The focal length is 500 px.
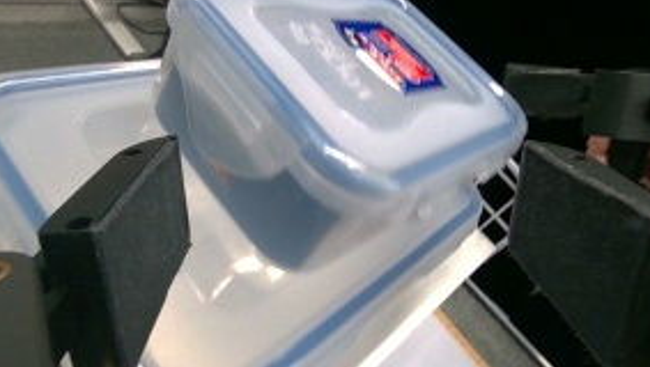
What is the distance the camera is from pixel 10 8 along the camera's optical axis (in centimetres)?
160.2

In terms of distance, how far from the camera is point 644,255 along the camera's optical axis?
0.08m

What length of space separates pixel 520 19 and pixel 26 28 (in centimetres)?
147.7

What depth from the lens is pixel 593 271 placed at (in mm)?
87

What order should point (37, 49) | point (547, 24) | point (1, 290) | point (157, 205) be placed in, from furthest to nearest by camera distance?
point (37, 49), point (547, 24), point (157, 205), point (1, 290)

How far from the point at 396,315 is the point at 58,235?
0.22 m

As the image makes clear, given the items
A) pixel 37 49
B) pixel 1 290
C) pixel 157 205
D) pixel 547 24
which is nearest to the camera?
pixel 1 290

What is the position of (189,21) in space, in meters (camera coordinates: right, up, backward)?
(-0.046, 0.055, -0.169)

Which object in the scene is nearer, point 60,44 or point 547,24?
point 547,24

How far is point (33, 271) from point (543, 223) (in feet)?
0.30

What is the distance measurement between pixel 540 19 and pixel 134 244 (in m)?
1.27

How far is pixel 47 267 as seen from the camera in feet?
0.23

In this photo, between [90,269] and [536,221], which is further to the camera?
[536,221]

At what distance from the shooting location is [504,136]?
0.686 feet

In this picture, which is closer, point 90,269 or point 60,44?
point 90,269

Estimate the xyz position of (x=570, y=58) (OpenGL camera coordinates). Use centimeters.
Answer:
(56.9, 29.0, -115.9)

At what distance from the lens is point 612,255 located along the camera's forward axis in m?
0.08

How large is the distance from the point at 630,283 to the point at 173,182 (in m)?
0.08

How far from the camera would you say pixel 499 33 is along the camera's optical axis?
122.5 cm

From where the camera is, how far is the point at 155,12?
197.5 cm

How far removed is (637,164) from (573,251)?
147 millimetres

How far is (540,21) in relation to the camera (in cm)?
117.0

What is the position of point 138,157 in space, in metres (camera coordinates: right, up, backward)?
(-0.036, 0.005, -0.095)
